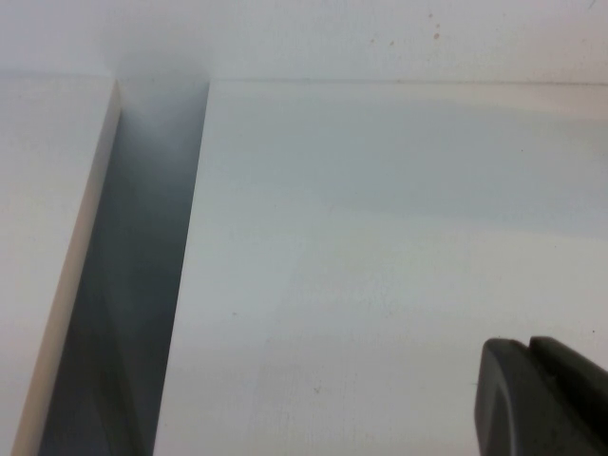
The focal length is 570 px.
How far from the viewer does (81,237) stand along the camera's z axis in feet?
1.349

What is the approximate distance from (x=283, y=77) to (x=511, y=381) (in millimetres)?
512

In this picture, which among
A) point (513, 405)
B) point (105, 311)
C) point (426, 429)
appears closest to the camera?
point (513, 405)

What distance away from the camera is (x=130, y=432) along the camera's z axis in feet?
2.519

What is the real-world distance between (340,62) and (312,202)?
0.197m

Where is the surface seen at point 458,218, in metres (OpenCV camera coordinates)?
(0.113, -0.013, 0.413)

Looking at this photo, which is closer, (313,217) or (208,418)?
(208,418)

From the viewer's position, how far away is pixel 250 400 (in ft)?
0.985

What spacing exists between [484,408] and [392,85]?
0.498m

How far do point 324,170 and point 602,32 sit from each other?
1.008 feet

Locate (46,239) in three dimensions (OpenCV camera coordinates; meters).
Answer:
(-0.173, 0.003, 0.393)

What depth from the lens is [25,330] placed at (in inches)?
13.06

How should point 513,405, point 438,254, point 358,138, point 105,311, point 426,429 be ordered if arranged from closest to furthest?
point 513,405
point 426,429
point 438,254
point 358,138
point 105,311

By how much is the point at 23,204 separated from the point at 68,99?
15.9 centimetres

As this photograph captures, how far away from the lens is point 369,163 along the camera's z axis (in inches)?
18.35

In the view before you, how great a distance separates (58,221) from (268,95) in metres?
0.236

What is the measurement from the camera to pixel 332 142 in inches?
19.32

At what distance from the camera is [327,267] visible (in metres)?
0.374

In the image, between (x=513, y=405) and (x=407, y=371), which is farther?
(x=407, y=371)

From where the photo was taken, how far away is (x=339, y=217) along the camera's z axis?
0.414 meters

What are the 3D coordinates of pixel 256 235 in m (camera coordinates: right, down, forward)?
(-0.031, 0.000, 0.398)

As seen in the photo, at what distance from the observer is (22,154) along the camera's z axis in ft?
1.553

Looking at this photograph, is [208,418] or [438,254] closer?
[208,418]
